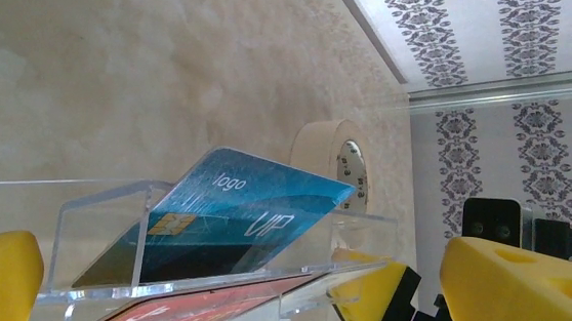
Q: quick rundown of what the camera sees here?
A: A plastic card with a chip sits tilted in a clear plastic holder, with a reddish card just below it. Behind it are a mottled beige surface and a round object with markings on its face. Patterned wallpaper shows on the right, and gripper parts poke in at the edges.
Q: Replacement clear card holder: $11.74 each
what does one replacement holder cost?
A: A replacement holder costs $11.74.
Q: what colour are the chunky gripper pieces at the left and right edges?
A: bright yellow
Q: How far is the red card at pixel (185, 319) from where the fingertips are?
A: 4.5 centimetres
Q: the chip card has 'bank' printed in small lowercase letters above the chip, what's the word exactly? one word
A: logo
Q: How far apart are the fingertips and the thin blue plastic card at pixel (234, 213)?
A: 1.8 centimetres
